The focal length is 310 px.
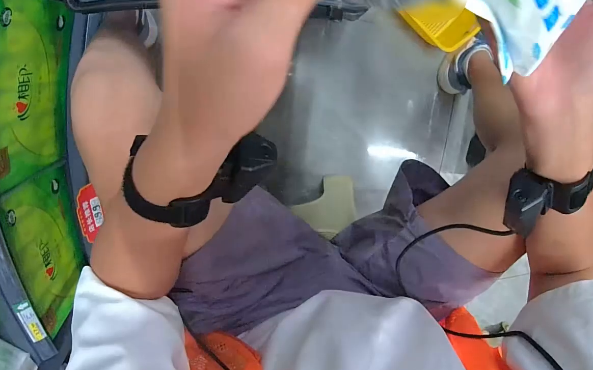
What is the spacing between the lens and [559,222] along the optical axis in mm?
222

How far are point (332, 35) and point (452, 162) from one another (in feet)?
1.61

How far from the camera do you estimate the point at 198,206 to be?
21.3 centimetres

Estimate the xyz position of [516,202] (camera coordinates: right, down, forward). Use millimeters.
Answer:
(166, 16, 195)

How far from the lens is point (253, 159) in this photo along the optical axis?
22.5 centimetres

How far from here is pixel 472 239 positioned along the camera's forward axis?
33.7 cm

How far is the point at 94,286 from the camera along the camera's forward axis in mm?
242

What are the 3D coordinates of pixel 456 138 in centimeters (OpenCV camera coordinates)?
(44.4, -12.7, 78.9)

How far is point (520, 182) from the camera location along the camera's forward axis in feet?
0.66

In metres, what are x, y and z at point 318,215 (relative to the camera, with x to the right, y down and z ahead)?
(0.043, 0.061, 0.628)

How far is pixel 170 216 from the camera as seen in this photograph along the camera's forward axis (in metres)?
0.20

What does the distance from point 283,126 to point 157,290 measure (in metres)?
0.54

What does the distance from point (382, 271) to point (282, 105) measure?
1.505ft

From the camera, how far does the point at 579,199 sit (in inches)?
7.22

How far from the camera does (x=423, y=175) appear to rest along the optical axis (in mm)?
575

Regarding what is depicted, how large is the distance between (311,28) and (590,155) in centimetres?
63.3
